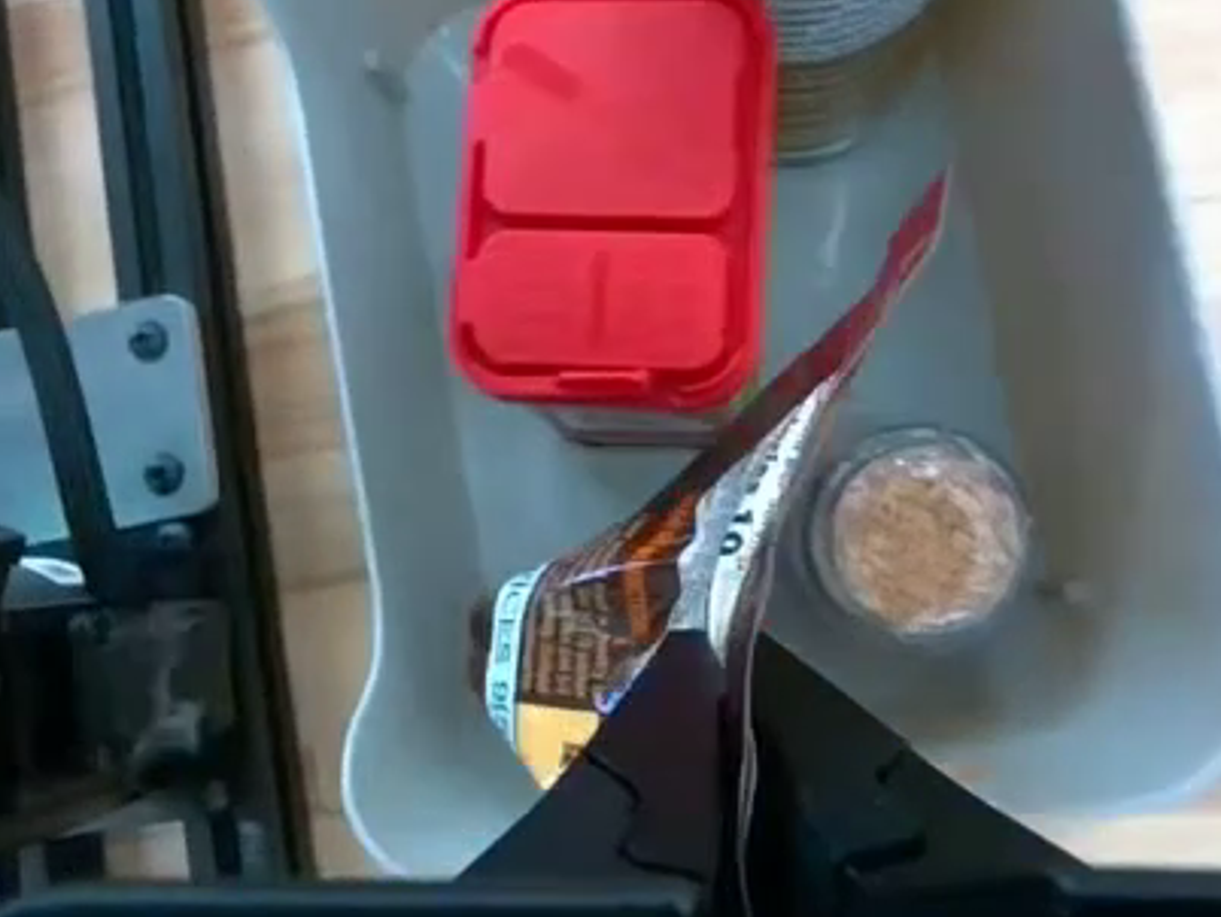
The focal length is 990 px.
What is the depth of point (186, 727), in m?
0.188
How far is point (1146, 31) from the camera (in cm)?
22.1
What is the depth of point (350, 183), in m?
0.205
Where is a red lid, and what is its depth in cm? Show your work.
Position in the image: (624, 71)
Edge pixels: (464, 185), (764, 200)
Apparent span = sqrt((764 - 464)**2 + (200 - 185)**2) = 300 px
Physical span ~ 4.7 cm
Depth = focal length * physical span / apparent span = 990 * 4.7 / 300 = 15.5 cm
